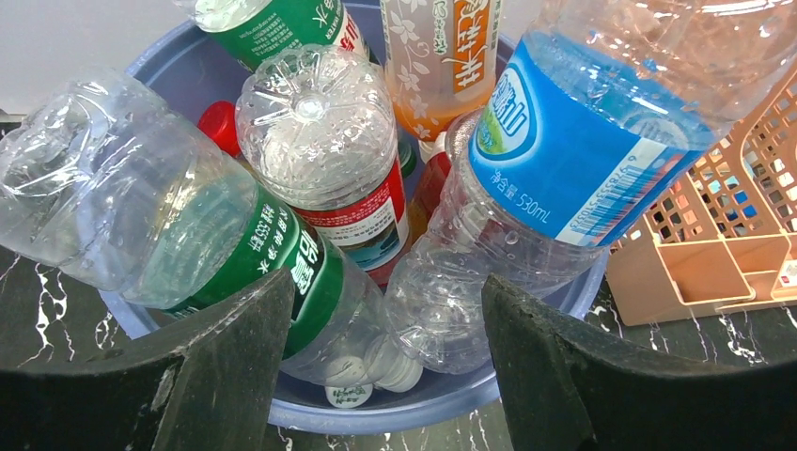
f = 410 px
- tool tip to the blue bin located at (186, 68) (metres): 0.151
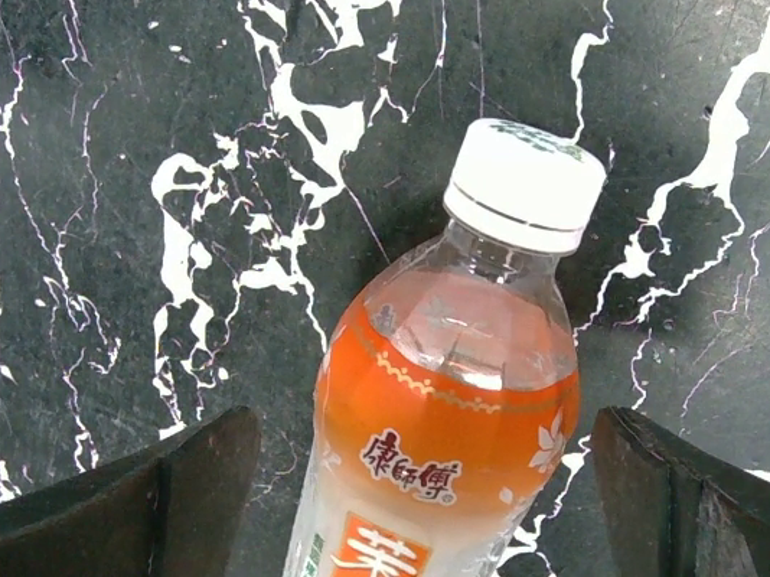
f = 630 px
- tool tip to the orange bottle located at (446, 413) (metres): 0.024
